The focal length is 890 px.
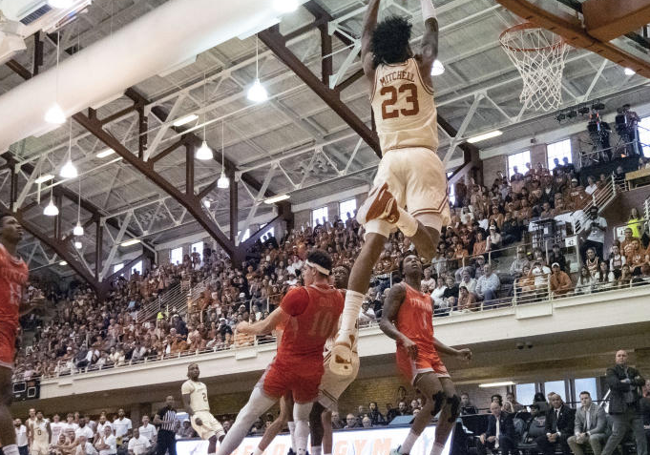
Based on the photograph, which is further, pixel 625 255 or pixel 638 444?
pixel 625 255

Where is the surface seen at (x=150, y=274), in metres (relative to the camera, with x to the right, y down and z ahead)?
(-6.42, 1.72, 32.27)

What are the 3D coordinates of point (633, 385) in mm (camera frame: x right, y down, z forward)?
(4203, 2163, 12361)

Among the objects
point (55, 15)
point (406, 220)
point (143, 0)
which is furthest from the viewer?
point (143, 0)

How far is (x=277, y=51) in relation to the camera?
67.1ft

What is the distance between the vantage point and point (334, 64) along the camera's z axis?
2316 cm

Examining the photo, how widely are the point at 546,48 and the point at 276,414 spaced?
15.2 m

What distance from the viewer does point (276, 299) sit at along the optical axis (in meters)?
22.5

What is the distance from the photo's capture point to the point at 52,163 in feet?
98.0

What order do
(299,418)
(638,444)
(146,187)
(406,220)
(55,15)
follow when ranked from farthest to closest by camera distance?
(146,187) → (55,15) → (638,444) → (299,418) → (406,220)

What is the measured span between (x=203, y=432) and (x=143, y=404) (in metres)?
17.3

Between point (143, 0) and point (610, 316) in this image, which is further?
point (143, 0)

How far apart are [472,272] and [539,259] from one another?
5.20 ft

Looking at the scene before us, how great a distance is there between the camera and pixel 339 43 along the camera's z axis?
22.3 meters

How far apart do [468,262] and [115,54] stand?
873cm

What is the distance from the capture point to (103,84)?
18.9 metres

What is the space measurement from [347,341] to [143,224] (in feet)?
96.3

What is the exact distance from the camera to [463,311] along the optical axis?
60.5 ft

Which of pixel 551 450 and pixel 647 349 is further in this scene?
pixel 647 349

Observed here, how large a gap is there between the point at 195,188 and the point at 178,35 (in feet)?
45.0

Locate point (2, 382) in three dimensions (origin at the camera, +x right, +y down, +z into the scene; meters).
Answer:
(-2.39, 1.15, 6.45)

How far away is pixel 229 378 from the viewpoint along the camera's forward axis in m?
23.9

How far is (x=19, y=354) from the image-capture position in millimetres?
32834
